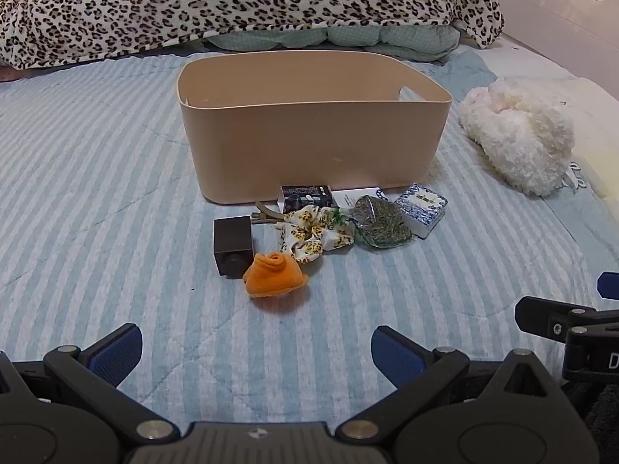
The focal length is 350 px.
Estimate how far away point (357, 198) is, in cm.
35.4
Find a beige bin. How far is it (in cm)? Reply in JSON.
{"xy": [269, 121], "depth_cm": 29.2}
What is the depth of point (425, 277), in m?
0.301
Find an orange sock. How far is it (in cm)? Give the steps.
Location: (276, 273)
Edges: (243, 276), (302, 272)
Span in the image = sqrt((302 - 243)^2 + (276 - 272)^2) = 59 px
Real span ≈ 4.4 cm
Depth = focal length * real span / span in the image = 350 * 4.4 / 59 = 26.1 cm
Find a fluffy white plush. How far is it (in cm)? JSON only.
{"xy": [524, 136], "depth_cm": 36.1}
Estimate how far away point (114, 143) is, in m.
0.456
